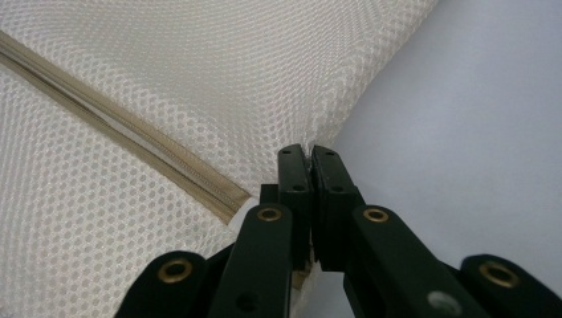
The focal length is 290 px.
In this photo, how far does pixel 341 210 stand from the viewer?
72 millimetres

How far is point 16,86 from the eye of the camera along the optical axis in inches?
5.52

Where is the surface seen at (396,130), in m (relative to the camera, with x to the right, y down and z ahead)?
(0.059, -0.014, 0.147)

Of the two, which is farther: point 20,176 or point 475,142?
point 475,142

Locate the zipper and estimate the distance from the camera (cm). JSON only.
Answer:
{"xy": [133, 150], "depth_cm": 11.0}

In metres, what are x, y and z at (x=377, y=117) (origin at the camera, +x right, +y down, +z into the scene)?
(0.051, -0.022, 0.151)

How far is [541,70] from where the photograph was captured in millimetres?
157

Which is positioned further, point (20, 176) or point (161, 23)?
point (161, 23)

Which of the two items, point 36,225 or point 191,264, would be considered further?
point 36,225

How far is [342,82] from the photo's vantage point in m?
0.11

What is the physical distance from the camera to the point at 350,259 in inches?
2.81

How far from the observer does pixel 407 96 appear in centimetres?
15.6

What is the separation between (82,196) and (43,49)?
0.299 ft

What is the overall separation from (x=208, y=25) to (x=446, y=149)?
148 millimetres

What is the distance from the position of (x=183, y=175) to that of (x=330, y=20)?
128 millimetres

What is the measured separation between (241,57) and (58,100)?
0.09m

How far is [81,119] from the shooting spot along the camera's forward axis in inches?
4.72

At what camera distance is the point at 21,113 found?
0.13m
